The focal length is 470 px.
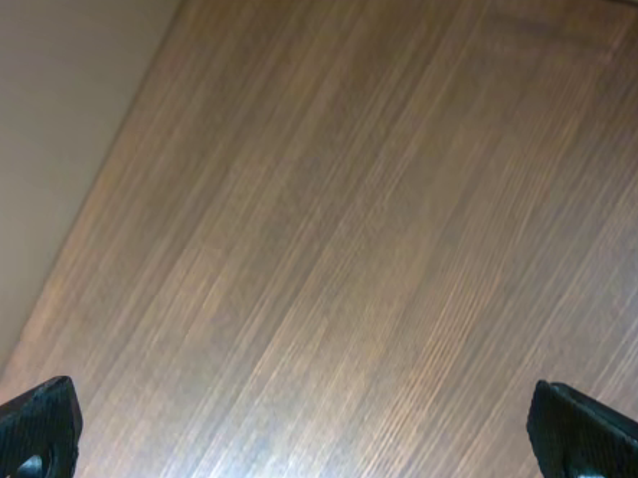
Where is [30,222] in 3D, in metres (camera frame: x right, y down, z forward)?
(-0.269, -0.016, 0.431)

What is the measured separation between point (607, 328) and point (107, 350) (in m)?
0.425

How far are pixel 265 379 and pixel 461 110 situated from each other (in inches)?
10.86

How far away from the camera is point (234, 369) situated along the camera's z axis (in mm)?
407

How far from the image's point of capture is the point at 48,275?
18.83 inches

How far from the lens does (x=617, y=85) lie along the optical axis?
34.6cm

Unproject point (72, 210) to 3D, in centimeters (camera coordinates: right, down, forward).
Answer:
(-25.0, -2.9, 47.0)

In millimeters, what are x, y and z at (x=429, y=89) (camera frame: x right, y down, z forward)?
(93, -125, 388)

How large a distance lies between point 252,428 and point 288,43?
1.134 feet

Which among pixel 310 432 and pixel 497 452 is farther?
pixel 310 432

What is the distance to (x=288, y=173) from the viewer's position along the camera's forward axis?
0.415 meters

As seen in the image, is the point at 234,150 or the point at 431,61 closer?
the point at 431,61

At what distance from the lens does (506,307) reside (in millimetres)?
349

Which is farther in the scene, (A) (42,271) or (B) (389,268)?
(A) (42,271)

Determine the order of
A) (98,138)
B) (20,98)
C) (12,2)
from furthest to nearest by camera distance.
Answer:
(98,138) → (20,98) → (12,2)

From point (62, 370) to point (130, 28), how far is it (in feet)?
1.116

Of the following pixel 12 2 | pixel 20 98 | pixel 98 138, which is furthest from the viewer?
pixel 98 138

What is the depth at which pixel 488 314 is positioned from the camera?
0.352m

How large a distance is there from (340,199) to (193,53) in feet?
0.721

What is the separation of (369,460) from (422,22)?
362mm

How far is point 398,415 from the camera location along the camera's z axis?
1.186 ft

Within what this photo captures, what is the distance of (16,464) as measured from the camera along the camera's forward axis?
0.074 metres

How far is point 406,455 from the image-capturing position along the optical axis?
1.168 ft
